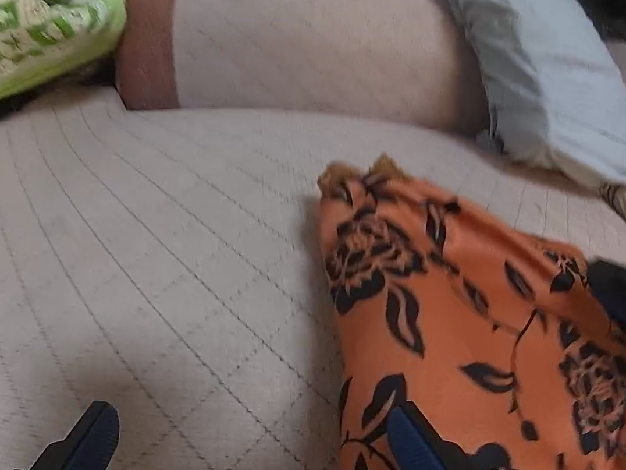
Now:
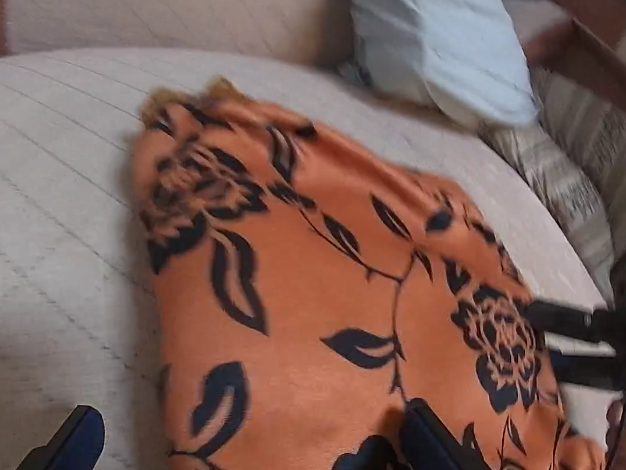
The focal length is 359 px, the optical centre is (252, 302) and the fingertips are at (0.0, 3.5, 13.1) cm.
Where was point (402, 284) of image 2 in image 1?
[522, 336]
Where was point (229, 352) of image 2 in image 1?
[396, 367]
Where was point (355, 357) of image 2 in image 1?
[483, 383]
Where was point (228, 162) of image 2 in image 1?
[395, 232]
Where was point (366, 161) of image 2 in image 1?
[501, 233]
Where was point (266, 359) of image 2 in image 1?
[421, 375]
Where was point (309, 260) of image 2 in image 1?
[453, 311]
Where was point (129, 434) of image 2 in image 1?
[304, 436]
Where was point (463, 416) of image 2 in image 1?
[557, 446]
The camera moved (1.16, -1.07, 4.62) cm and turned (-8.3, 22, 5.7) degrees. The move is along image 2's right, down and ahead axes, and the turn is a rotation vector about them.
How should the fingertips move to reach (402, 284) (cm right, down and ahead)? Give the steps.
In image 1: (522, 336)
Lens distortion: too large to triangulate
Estimated depth ≈ 14.9 cm
Right of the camera ≈ 6.7 cm
Down from the camera ≈ -0.8 cm
Offset = (right, down, depth) − fingertips = (6.7, -0.8, 14.9) − (0.0, 3.5, 13.1) = (6.7, -4.3, 1.8) cm
Between the fingers? no
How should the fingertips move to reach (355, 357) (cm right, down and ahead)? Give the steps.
In image 1: (483, 383)
Lens distortion: too large to triangulate
Estimated depth ≈ 12.2 cm
Right of the camera = (x − centre x) × depth ÷ focal length = (355 − 252) × 12.2 ÷ 359 = 3.5 cm
Down from the camera = (y − centre y) × depth ÷ focal length = (357 − 302) × 12.2 ÷ 359 = 1.9 cm
Offset = (right, down, depth) − fingertips = (3.5, 1.9, 12.2) − (0.0, 3.5, 13.1) = (3.5, -1.6, -0.9) cm
Between the fingers? maybe
